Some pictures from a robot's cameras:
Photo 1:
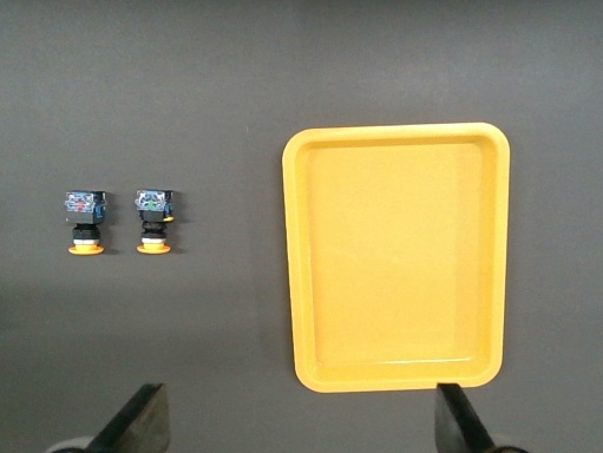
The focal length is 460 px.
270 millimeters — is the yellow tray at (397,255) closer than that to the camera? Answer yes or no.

No

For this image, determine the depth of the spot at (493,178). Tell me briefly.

It's about 536 millimeters away.

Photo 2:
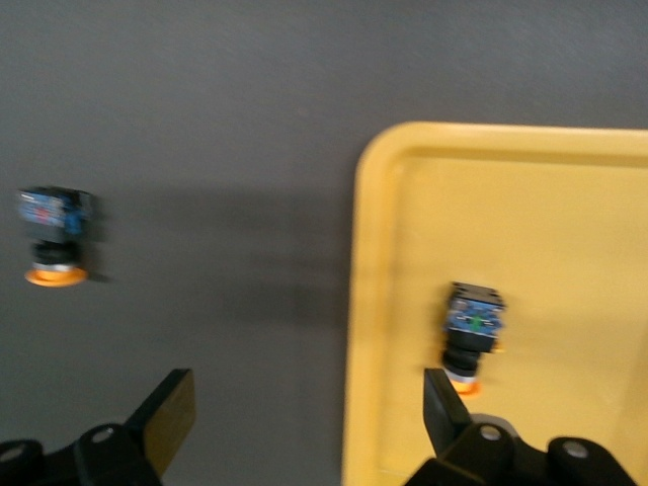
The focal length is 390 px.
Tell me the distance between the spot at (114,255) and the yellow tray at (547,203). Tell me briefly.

The distance is about 345 millimeters.

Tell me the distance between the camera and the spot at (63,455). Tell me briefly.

105 millimeters or so.

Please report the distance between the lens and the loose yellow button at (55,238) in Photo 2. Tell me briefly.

Maybe 313 millimeters.

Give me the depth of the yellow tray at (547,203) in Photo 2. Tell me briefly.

I'd estimate 264 millimeters.

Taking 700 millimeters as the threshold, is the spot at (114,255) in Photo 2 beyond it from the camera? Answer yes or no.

No

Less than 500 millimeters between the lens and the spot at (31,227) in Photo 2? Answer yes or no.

Yes

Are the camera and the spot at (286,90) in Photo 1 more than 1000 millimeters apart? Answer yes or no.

No

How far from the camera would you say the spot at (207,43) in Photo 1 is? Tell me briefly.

The depth is 552 millimeters.

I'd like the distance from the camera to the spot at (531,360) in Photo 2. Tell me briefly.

301 millimeters.

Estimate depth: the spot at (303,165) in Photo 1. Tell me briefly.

It's about 558 millimeters away.

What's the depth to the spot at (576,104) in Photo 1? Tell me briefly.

Close to 535 millimeters.

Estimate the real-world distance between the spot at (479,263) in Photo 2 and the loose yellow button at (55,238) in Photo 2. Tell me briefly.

My estimate is 332 millimeters.

